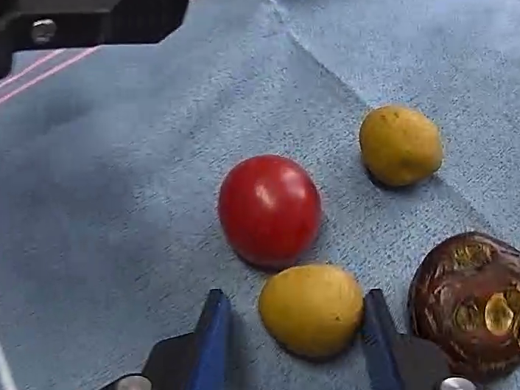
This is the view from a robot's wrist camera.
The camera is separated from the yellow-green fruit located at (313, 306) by 0.11 m.
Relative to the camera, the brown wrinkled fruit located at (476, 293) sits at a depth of 0.11 m.
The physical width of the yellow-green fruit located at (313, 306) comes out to 0.03 m.
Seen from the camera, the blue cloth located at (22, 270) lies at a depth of 0.14 m.
